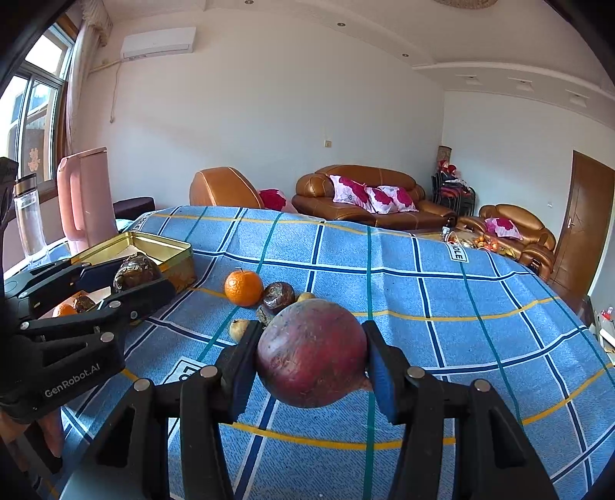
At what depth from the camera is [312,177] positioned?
2534 millimetres

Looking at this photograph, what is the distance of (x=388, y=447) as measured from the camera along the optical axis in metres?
0.125

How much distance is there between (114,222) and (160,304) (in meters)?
0.464

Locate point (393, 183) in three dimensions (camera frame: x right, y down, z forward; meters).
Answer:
(1.125, -1.107, 2.946)

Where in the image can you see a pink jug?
(87,198)

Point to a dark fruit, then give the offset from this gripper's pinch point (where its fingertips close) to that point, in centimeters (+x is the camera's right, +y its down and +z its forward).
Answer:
(279, 295), offset (-3.6, -0.2, 13.1)

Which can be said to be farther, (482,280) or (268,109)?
(268,109)

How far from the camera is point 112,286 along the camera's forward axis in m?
0.129

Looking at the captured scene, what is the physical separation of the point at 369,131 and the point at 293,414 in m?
3.416

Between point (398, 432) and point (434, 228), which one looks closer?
point (398, 432)

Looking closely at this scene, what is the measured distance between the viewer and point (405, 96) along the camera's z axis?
2.809 meters

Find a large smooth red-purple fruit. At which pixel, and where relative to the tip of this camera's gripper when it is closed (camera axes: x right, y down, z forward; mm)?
(311, 352), offset (0, -3, -43)

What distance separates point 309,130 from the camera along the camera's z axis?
8.199 feet

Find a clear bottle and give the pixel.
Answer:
(29, 219)

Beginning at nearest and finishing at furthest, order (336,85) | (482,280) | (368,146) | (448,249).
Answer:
1. (482,280)
2. (448,249)
3. (336,85)
4. (368,146)

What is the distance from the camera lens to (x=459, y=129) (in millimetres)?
3112

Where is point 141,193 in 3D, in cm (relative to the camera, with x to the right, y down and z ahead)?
(-175.4, -74.2, 191.6)

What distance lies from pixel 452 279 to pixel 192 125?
8.419 ft

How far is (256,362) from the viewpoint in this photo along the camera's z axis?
0.303 ft

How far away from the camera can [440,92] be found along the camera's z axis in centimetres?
302.6

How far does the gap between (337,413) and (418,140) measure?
13.809 feet

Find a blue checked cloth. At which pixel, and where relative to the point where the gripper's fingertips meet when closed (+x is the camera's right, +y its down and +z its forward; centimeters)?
(423,292), offset (15.1, 0.1, 16.2)
